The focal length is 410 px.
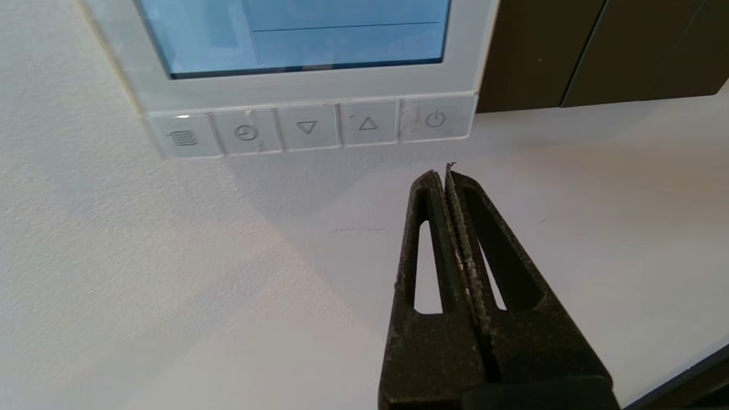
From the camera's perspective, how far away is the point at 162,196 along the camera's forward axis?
0.475 feet

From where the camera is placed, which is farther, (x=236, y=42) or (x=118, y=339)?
(x=118, y=339)

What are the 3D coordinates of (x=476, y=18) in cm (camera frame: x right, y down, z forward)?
(2.5, -4.1, 8.9)

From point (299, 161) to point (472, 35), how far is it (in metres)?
0.07

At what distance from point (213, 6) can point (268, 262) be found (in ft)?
0.38

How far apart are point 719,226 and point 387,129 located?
0.649ft

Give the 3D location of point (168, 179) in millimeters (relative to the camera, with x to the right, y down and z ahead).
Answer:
(-65, -8, 140)

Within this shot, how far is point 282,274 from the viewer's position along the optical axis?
0.19 m

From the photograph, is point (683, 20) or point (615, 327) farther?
point (615, 327)

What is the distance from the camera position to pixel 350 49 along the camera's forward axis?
9.3cm

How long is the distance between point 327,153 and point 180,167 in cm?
4.8

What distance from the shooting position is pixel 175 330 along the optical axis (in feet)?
0.70

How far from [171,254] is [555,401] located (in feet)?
0.50

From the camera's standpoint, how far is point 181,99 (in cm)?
9.9

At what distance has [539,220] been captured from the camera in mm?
178

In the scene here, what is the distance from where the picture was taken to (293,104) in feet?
0.34

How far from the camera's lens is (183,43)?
3.49 inches

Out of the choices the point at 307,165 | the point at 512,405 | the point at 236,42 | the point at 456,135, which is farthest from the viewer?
the point at 307,165

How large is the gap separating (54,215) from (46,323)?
7.9cm

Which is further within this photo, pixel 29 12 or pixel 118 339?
pixel 118 339

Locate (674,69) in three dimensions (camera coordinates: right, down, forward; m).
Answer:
(0.089, -0.039, 0.113)

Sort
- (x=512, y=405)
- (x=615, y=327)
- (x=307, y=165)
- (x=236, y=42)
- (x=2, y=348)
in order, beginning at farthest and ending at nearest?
(x=615, y=327)
(x=2, y=348)
(x=307, y=165)
(x=236, y=42)
(x=512, y=405)

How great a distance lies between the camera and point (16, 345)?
204 mm
